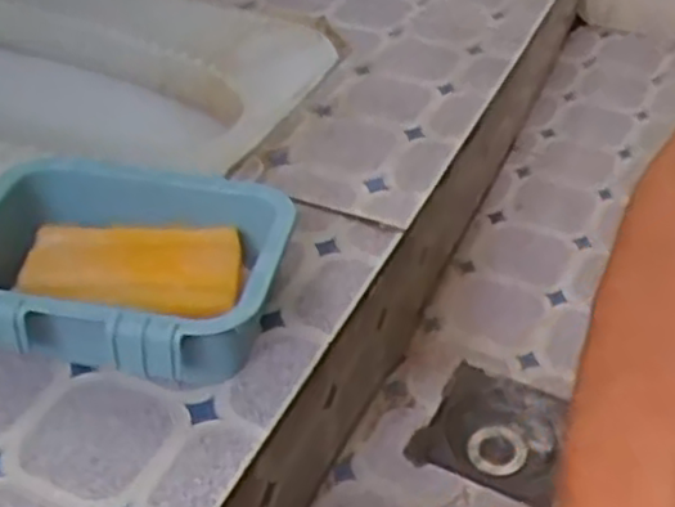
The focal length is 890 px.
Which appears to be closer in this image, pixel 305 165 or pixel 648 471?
pixel 648 471

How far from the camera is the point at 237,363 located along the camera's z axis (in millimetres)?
471

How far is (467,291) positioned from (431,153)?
120 millimetres

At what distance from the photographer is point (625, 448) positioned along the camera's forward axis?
310 millimetres

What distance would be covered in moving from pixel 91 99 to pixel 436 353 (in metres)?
0.487

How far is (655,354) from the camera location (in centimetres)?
31.7

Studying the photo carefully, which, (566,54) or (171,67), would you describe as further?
(566,54)

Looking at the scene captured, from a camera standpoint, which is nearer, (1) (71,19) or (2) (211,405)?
(2) (211,405)

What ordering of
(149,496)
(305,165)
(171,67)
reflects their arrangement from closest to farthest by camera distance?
(149,496), (305,165), (171,67)

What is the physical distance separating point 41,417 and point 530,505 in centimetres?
29.6

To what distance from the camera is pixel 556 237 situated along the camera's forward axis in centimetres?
75.3

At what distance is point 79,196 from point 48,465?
16.6 cm

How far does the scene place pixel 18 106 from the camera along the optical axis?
0.936m

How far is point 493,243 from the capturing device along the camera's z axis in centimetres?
74.5

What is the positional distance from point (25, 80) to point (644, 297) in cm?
75.3

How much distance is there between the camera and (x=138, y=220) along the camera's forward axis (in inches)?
20.80

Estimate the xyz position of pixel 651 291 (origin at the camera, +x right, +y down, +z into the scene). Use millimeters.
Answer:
(113, 14, 319)

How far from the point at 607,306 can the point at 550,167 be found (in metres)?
0.494

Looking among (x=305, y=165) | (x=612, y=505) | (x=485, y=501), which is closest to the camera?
(x=612, y=505)

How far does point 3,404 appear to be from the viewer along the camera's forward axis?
1.501 feet

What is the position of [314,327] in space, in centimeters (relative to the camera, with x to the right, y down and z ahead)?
(-1.3, 4.2, 50.8)

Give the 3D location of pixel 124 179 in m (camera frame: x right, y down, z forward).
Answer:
(-0.126, -0.044, 0.527)

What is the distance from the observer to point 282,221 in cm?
49.3
